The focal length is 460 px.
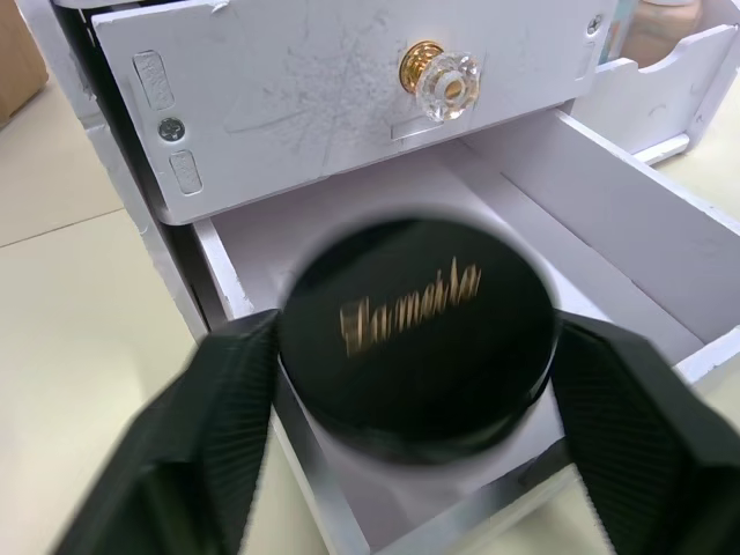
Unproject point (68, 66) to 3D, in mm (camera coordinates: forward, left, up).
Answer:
(90, 59, 41)

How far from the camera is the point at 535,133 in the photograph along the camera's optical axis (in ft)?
0.588

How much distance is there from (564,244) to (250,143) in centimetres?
12.7

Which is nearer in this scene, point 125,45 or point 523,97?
point 125,45

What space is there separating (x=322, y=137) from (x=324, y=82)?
14 millimetres

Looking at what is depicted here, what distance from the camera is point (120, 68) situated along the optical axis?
0.291 ft

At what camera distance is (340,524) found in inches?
3.32

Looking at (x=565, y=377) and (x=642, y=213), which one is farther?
(x=642, y=213)

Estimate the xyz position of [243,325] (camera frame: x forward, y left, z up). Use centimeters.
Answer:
(8.5, 2.3, -1.0)

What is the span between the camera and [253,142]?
112 millimetres

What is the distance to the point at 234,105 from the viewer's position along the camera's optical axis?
10.4cm

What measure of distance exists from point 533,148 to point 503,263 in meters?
0.116

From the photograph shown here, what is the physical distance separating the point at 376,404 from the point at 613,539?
0.041m

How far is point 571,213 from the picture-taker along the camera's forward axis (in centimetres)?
17.8

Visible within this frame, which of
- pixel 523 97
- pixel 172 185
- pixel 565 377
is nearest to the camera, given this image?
pixel 565 377

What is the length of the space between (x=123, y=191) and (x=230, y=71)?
0.040 metres

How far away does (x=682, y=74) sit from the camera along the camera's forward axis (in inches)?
8.16

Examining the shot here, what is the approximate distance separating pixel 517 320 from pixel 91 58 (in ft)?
0.328

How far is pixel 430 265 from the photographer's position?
8.6 cm

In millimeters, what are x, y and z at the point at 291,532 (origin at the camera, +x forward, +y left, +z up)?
(122, 20, -71)

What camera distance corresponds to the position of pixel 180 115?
99 mm

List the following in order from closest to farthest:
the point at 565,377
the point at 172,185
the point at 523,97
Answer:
1. the point at 565,377
2. the point at 172,185
3. the point at 523,97

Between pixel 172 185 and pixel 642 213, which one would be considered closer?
pixel 172 185
